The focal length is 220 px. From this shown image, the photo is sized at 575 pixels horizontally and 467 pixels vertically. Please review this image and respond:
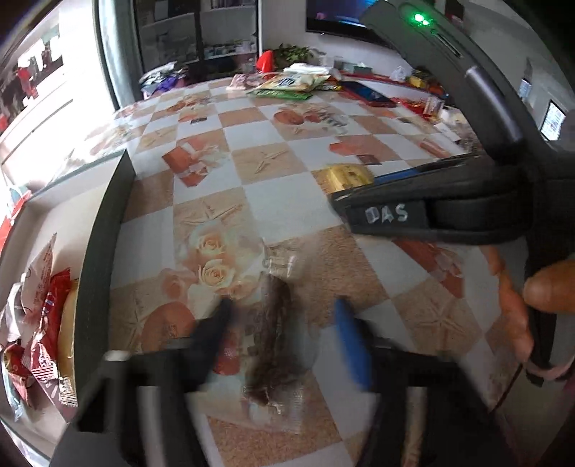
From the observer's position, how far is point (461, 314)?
0.111 meters

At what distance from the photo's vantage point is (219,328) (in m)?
0.087

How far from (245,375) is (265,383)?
0.43 inches

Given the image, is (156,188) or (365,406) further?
(156,188)

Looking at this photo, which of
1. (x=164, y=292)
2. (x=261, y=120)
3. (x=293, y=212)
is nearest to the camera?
(x=164, y=292)

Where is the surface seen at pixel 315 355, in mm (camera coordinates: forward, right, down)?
(104, 17, 58)

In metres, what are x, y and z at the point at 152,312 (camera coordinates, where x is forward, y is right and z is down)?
(0.114, -0.080, 0.042)

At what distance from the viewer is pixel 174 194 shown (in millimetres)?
174

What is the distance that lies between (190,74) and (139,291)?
1.797m

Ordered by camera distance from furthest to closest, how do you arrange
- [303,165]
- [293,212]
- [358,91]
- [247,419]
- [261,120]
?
[358,91] → [261,120] → [303,165] → [293,212] → [247,419]

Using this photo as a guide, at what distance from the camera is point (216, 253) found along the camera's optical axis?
14.0cm

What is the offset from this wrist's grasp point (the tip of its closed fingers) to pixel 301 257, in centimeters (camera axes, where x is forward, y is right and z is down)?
(0.8, 1.2, -2.7)

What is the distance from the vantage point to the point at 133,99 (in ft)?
2.921

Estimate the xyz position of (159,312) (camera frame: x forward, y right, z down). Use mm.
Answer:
(115, -75, 41)

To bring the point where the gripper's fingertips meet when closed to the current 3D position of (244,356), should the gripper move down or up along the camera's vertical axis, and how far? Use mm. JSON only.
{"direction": "down", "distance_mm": 23}

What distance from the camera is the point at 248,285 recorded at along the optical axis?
127 millimetres

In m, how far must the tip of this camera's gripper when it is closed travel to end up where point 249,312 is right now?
0.022

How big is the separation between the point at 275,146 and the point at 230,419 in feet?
0.768

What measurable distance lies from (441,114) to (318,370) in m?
1.242

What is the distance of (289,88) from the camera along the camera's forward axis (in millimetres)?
321

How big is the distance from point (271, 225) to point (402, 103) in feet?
8.240

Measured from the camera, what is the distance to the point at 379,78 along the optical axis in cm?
162.8

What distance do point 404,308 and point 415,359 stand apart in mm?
59

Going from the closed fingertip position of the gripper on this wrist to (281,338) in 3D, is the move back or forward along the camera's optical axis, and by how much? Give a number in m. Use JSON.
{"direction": "back", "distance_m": 0.021}

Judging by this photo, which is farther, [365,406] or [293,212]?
[293,212]

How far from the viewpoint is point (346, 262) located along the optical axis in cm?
13.7
